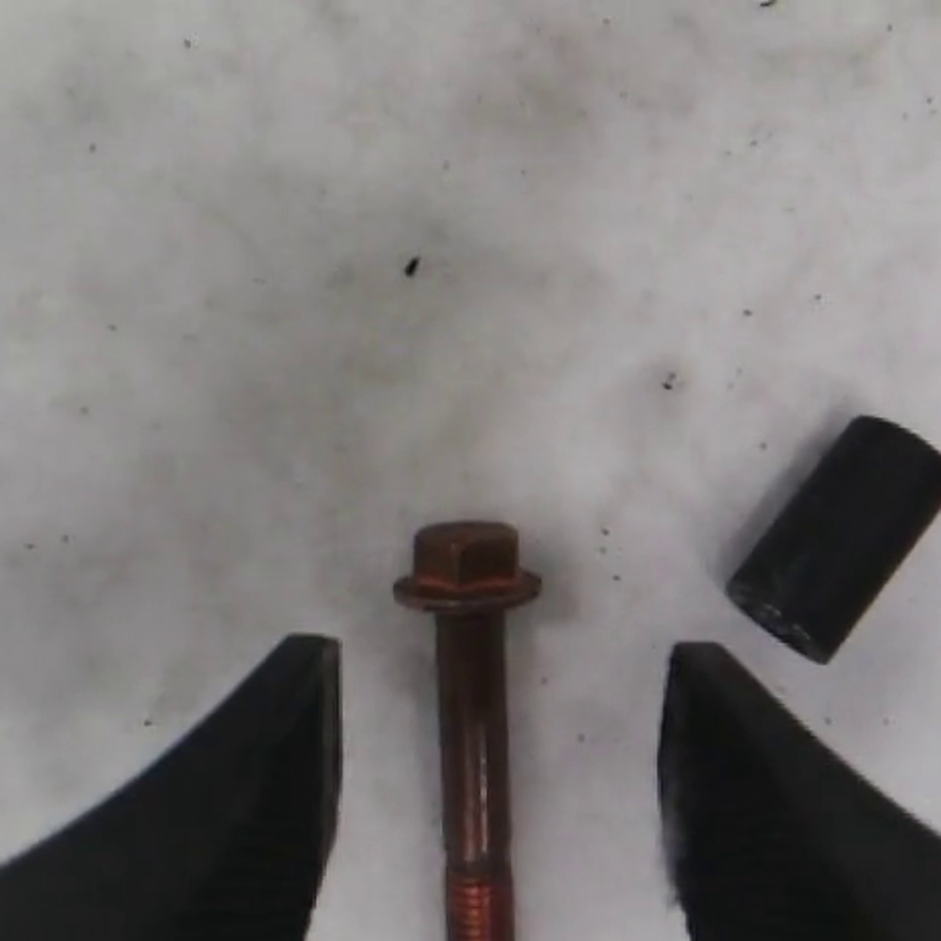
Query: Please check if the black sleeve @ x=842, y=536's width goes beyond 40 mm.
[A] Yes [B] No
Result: B
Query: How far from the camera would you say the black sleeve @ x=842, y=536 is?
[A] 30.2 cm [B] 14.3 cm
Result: B
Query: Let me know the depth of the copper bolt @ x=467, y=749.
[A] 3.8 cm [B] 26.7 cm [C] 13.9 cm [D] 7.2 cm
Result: C
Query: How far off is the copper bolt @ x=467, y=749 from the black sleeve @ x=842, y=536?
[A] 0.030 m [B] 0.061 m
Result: B
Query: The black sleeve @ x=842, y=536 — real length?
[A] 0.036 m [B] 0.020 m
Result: A
